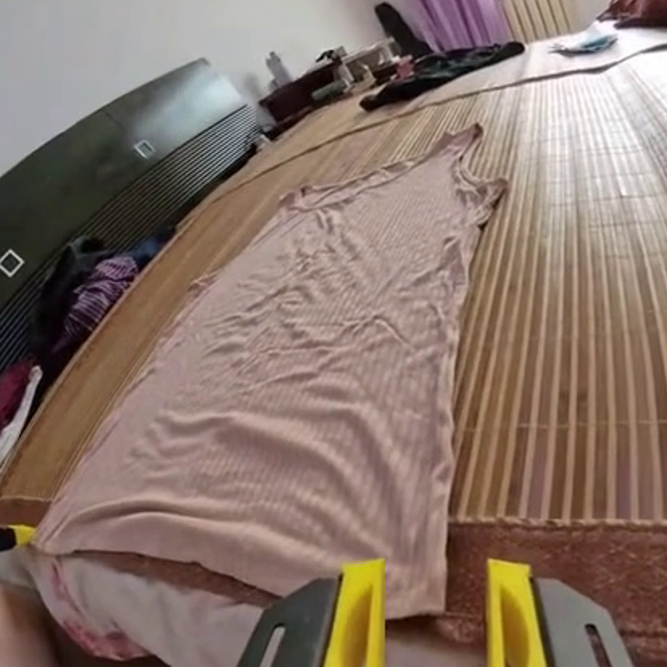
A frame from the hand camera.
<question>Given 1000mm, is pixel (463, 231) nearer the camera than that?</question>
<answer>yes</answer>
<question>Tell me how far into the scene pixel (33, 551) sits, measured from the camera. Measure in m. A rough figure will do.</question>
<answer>0.57m</answer>
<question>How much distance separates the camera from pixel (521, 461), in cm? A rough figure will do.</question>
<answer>24cm</answer>
